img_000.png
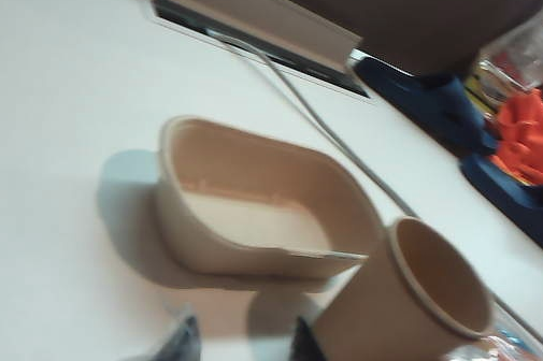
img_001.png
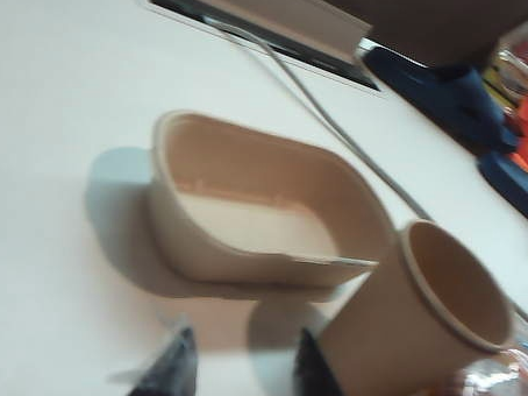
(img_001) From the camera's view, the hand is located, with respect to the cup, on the left.
